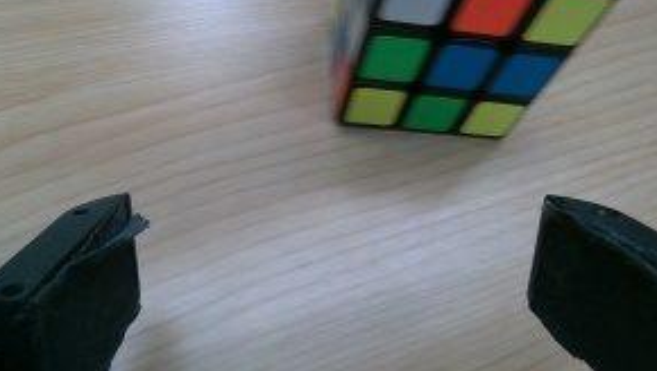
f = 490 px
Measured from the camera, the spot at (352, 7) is 14.4 centimeters away.
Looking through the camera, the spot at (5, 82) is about 14.0 centimeters away.
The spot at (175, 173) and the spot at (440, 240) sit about 7.6 centimeters from each other.
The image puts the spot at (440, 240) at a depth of 13.8 centimeters.
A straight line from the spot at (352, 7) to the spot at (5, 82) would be 10.5 centimeters long.
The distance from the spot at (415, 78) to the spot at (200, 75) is 6.7 centimeters.
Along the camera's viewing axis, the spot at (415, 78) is 14.1 centimeters out.
